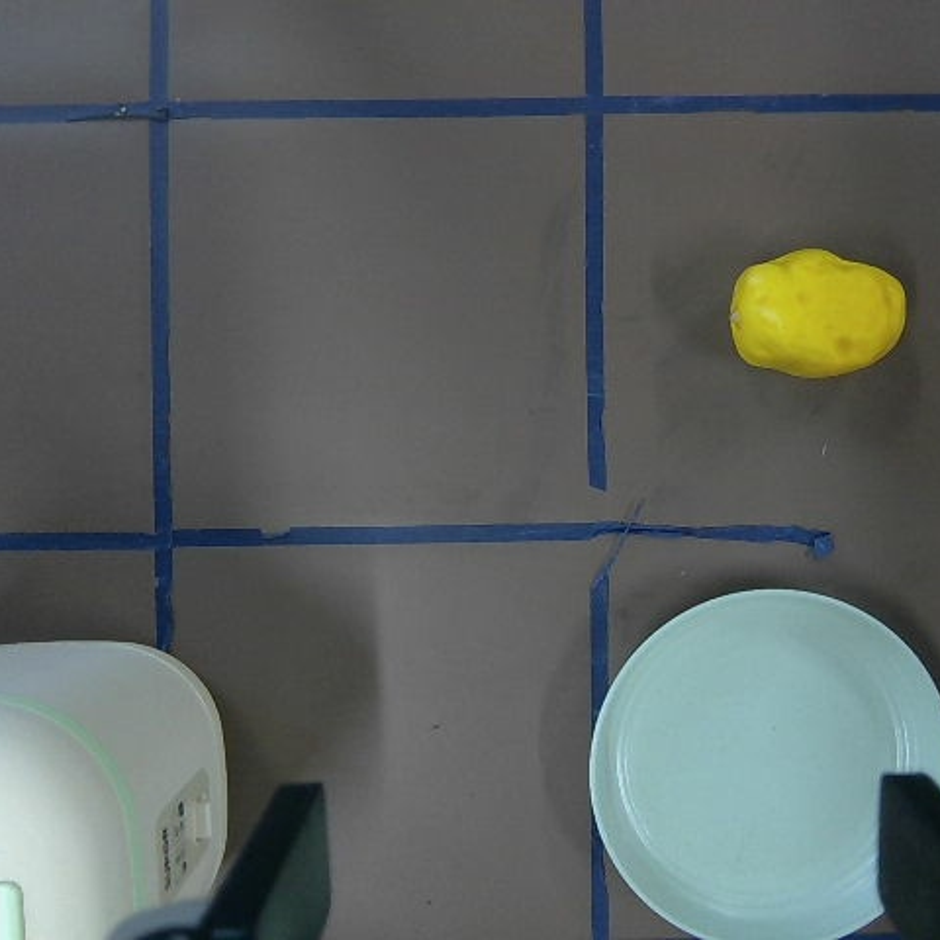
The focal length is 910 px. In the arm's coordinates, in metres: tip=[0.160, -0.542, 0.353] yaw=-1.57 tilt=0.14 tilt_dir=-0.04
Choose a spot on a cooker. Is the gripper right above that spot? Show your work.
Cooker: at (55, 784)
Where the gripper would land: (550, 599)
Offset right in the picture ≈ -0.192 m
Offset up in the picture ≈ -0.050 m
Picture right, in the arm's axes = (cos(yaw), sin(yaw)) = (cos(-1.57), sin(-1.57)) = (0.001, -1.000)
Picture up, in the arm's axes = (-sin(yaw), cos(yaw)) = (1.000, 0.001)
Move = offset right * picture right + offset up * picture up = -0.192 * (0.001, -1.000) + (-0.050) * (1.000, 0.001) = (-0.050, 0.192) m
Goal = tip + move = (0.160, -0.542) + (-0.050, 0.192) = (0.110, -0.350) m
Distance to move = sqrt((-0.050)^2 + 0.192^2) = 0.198 m
Lined up (within 0.02 m)? 0.198 >= 0.02, so no
